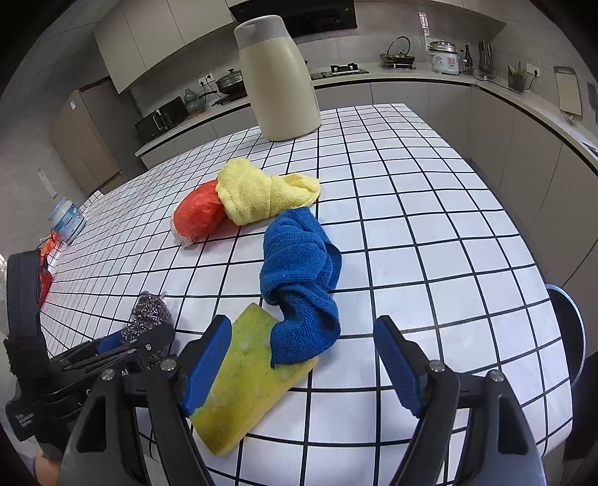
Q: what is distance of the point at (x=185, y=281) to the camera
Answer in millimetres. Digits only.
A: 234
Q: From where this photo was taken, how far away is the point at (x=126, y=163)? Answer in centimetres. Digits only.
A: 161.8
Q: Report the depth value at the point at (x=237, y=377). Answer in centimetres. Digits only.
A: 13.1
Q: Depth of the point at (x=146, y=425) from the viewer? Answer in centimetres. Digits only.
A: 13.1
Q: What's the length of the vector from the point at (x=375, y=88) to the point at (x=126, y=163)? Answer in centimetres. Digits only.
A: 227.8
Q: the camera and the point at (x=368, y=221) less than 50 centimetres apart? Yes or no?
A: yes
